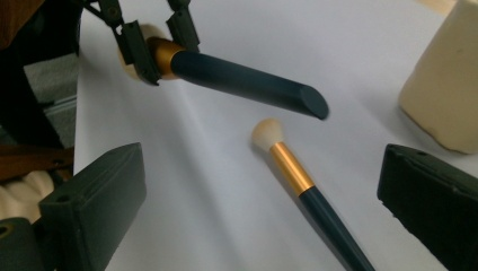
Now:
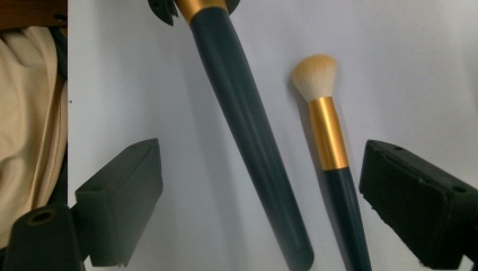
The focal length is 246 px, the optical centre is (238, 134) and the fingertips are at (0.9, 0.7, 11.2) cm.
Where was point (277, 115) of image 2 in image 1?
[250, 170]
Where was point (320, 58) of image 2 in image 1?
[266, 119]
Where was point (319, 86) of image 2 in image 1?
[271, 136]
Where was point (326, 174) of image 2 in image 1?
[301, 198]
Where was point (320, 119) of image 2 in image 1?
[280, 157]
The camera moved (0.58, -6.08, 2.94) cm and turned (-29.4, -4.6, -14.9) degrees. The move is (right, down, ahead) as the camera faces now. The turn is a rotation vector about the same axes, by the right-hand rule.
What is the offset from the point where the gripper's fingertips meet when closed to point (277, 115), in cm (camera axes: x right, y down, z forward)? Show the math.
Same point in image 1: (250, 170)
Lens distortion: small
Corrected for the turn = (250, 170) rotated by (29.4, 4.6, 14.9) degrees = (278, 45)
Parallax in y = 45 - 115 = -70 px
Pixels from centre = 45 - 134 = -89 px
Depth = (focal length * move down - pixels from centre * move ahead) / parallax = (246 * (-6.08) - (-89) * 2.94) / (-70) = (-1495.68 - (-261.66)) / (-70) = -1234.02 / (-70) = 17.6 cm
Right of the camera = (x - centre x) * depth / focal length = (277 - 238) * 17.6 / 246 = 2.8 cm
Down from the camera = (y - centre y) * depth / focal length = (115 - 134) * 17.6 / 246 = -1.4 cm
From the fingertips = (right, down, depth) - fingertips = (2.8, -1.4, 17.6) - (0.9, 0.7, 11.2) = (1.9, -2.1, 6.4) cm
Is that point where the fingertips would close? no
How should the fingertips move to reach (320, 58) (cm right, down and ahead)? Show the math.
Same point in image 1: (266, 119)
Lens distortion: small
Corrected for the turn = (266, 119) rotated by (29.4, 4.6, 14.9) degrees = (316, -12)
Parallax in y = -12 - 58 = -70 px
Pixels from centre = -12 - 134 = -146 px
Depth = (focal length * move down - pixels from centre * move ahead) / parallax = (246 * (-6.08) - (-146) * 2.94) / (-70) = (-1495.68 - (-429.24)) / (-70) = -1066.44 / (-70) = 15.2 cm
Right of the camera = (x - centre x) * depth / focal length = (320 - 238) * 15.2 / 246 = 5.1 cm
Down from the camera = (y - centre y) * depth / focal length = (58 - 134) * 15.2 / 246 = -4.7 cm
From the fingertips = (right, down, depth) - fingertips = (5.1, -4.7, 15.2) - (0.9, 0.7, 11.2) = (4.2, -5.4, 4.0) cm
Is that point where the fingertips would close? no
